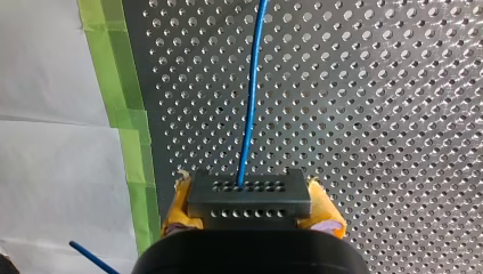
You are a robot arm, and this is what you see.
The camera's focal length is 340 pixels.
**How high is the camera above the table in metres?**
0.375

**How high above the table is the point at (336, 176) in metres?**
0.000

